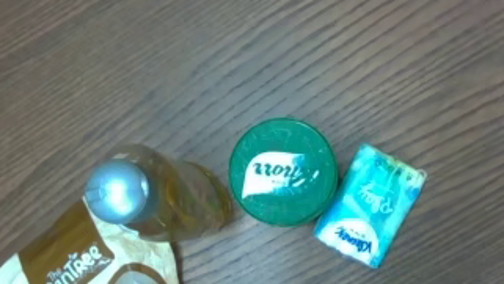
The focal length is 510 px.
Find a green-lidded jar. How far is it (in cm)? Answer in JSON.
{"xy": [284, 170], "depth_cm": 29.9}
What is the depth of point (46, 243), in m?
0.392
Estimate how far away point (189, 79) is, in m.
0.403
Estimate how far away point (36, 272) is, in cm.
38.6
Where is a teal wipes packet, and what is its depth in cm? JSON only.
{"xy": [361, 218], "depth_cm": 35.2}
